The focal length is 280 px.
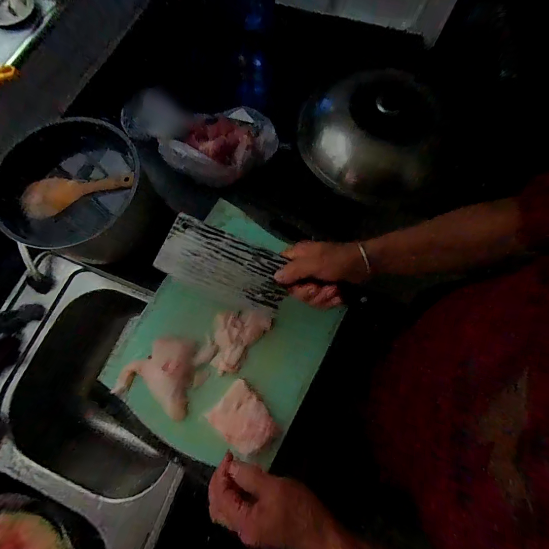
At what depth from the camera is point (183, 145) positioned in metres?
0.491

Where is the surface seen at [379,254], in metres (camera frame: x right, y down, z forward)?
(0.137, -0.026, 0.374)

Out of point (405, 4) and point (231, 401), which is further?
point (405, 4)

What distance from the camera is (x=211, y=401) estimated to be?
1.395ft

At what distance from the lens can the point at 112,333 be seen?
0.670 meters

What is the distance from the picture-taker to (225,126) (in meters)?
0.557

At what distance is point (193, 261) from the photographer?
14.86 inches

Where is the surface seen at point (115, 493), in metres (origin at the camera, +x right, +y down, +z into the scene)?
(-0.258, 0.355, 0.451)

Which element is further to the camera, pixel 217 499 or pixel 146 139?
pixel 146 139

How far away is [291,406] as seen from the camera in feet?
1.382

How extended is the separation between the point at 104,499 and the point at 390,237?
0.582 m

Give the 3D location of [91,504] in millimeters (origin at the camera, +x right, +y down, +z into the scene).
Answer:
(-286, 359, 434)

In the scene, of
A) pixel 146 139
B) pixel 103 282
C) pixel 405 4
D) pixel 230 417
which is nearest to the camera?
pixel 230 417

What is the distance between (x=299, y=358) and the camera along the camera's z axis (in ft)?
1.461

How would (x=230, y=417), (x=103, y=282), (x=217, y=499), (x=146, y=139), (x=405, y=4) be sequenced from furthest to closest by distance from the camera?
(x=405, y=4)
(x=103, y=282)
(x=146, y=139)
(x=230, y=417)
(x=217, y=499)

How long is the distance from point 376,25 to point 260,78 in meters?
0.320

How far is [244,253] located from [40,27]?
0.562 metres

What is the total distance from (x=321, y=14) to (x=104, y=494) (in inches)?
41.18

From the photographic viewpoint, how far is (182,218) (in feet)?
1.269

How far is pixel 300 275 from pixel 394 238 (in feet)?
0.425

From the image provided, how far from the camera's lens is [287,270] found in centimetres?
36.0

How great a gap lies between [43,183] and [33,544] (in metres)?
0.614

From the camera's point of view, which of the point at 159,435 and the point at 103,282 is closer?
the point at 159,435
